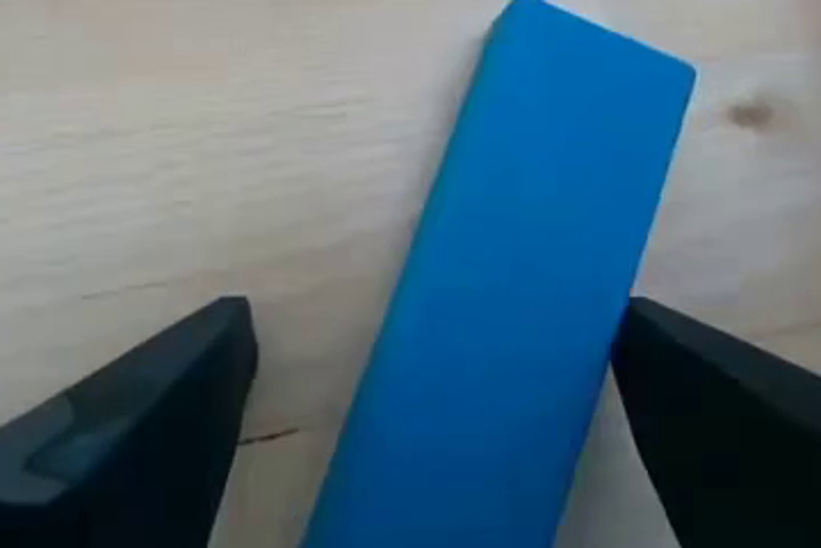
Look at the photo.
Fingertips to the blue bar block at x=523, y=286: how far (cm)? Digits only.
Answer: 1.5
